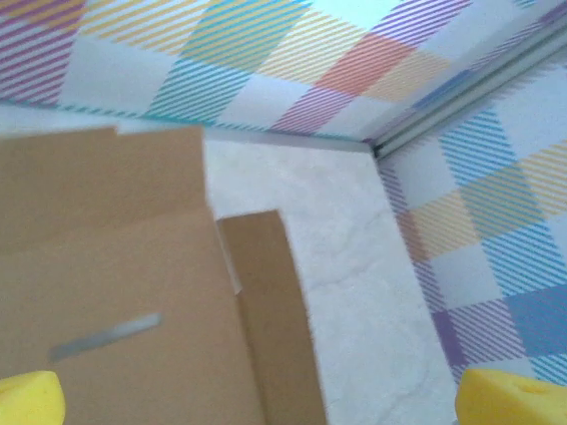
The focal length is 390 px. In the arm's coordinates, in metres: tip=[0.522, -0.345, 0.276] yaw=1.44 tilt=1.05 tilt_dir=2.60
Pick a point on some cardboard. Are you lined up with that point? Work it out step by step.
Cardboard: pixel (77, 235)
Going straight down, the gripper lands at: (99, 415)
Offset right in the picture: about -0.029 m
Offset up in the picture: about 0.083 m
Picture right, in the arm's axes = (cos(yaw), sin(yaw)) = (cos(1.44), sin(1.44)) = (0.130, 0.991)
Picture up, in the arm's axes = (-sin(yaw), cos(yaw)) = (-0.991, 0.130)
Move = offset right * picture right + offset up * picture up = -0.029 * (0.130, 0.991) + 0.083 * (-0.991, 0.130) = (-0.086, -0.018) m
Goal = tip + move = (0.522, -0.345) + (-0.086, -0.018) = (0.436, -0.363) m
Length of the move = sqrt((-0.086)^2 + (-0.018)^2) = 0.088 m
Lined up (within 0.02 m)? 0.088 >= 0.02, so no
